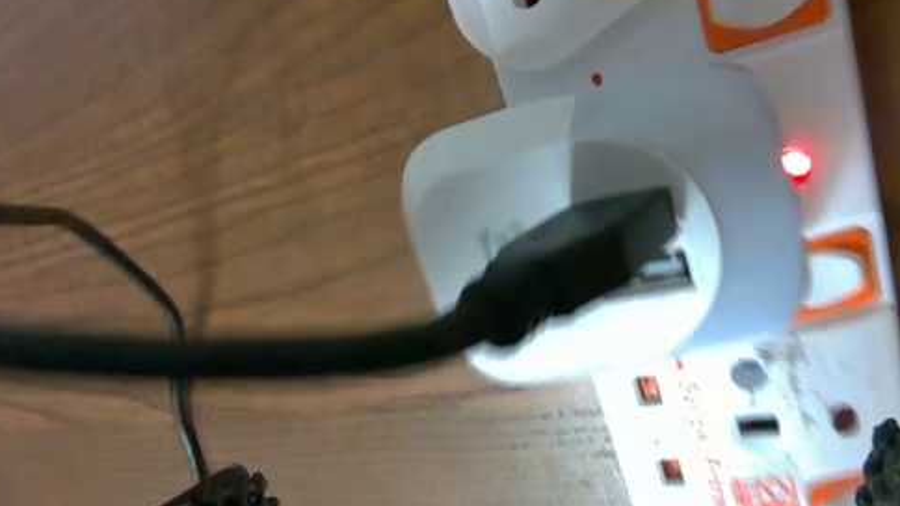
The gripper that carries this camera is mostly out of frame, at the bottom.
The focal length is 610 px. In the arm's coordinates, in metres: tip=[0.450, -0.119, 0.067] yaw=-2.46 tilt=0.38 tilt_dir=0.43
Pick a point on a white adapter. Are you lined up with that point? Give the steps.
White adapter: at (558, 151)
Where the gripper would land: (617, 361)
Error right in the image ≈ -0.001 m
Error up in the image ≈ 0.052 m
Image right, in the arm's axes = (cos(yaw), sin(yaw)) = (cos(-2.46), sin(-2.46)) = (-0.777, -0.630)
Image up, in the arm's axes = (-sin(yaw), cos(yaw)) = (0.630, -0.777)
Move = error right · image right + error up · image up = -0.001 · (-0.777, -0.630) + 0.052 · (0.630, -0.777) = (0.034, -0.040) m
Target = tip + move = (0.450, -0.119) + (0.034, -0.040) = (0.484, -0.159) m
Distance to move = √(0.034² + (-0.040)²) = 0.052 m
Lined up (within 0.02 m)? 0.052 ≥ 0.02, so no
